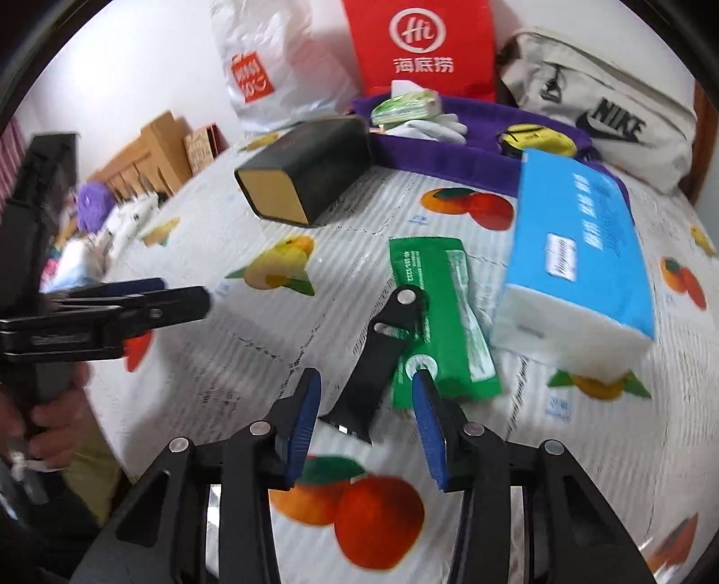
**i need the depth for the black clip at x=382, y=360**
approx. 6 in

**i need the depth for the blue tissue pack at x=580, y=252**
approx. 4 in

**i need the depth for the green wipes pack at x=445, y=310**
approx. 6 in

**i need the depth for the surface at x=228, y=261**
approx. 9 in

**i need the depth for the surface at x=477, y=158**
approx. 8 in

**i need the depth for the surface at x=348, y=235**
approx. 9 in

